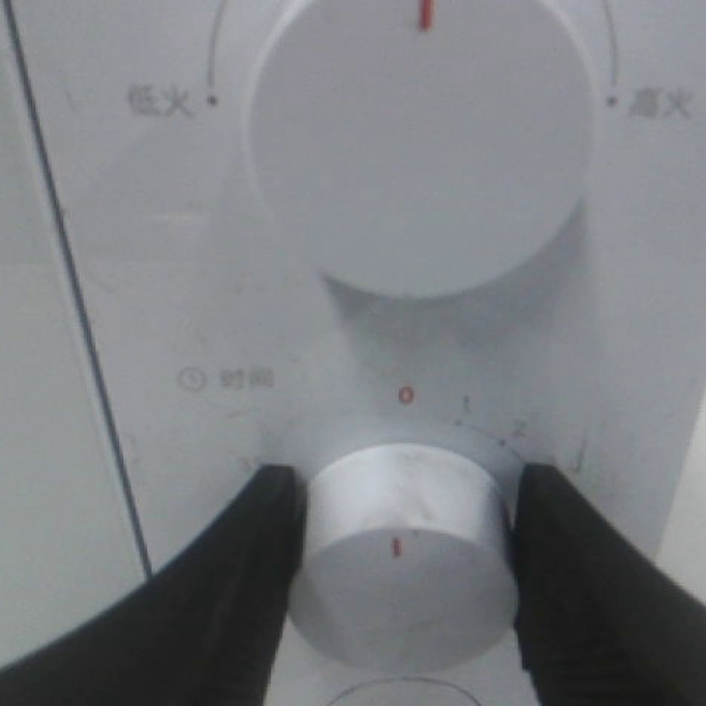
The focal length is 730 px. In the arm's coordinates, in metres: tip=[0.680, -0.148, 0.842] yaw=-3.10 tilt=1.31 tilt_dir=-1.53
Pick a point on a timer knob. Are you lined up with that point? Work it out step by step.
Timer knob: pixel (400, 565)
Where the gripper would land, going straight down: (404, 517)
Error right in the picture ≈ 0.000 m
Error up in the picture ≈ -0.011 m
Picture right, in the arm's axes = (cos(yaw), sin(yaw)) = (cos(-3.10), sin(-3.10)) = (-0.999, -0.042)
Picture up, in the arm's axes = (-sin(yaw), cos(yaw)) = (0.042, -0.999)
Move = error right × picture right + error up × picture up = 0.000 × (-0.999, -0.042) + (-0.011) × (0.042, -0.999) = (0.000, 0.011) m
Goal = tip + move = (0.680, -0.148) + (0.000, 0.011) = (0.680, -0.137) m
Distance to move = √(0.000² + 0.011²) = 0.011 m
Lined up (within 0.02 m)? 0.011 < 0.02, so yes
